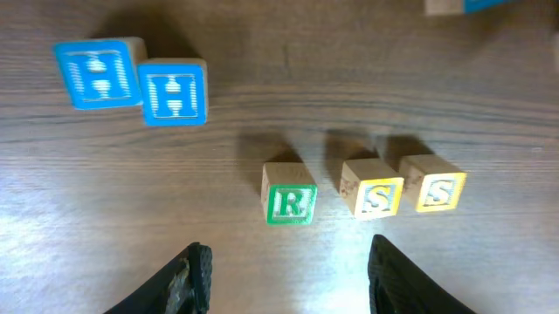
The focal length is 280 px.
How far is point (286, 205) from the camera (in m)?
0.18
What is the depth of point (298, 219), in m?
0.19
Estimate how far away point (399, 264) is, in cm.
7.2
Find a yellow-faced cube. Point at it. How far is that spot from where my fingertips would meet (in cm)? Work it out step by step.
Where the fingertips would meet: at (277, 257), depth ~ 9.5 cm
Yellow-faced cube: at (371, 183), depth ~ 18.5 cm
Forward = object depth - fingertip depth = 18.5 - 9.5 = 9.0 cm
Right of the fingertips ~ 6.1 cm
Down from the fingertips ~ -1.7 cm
Straight-line distance = sqrt(forward**2 + right**2 + down**2) = sqrt(9.0**2 + 6.1**2 + (-1.7)**2) = 11.0 cm
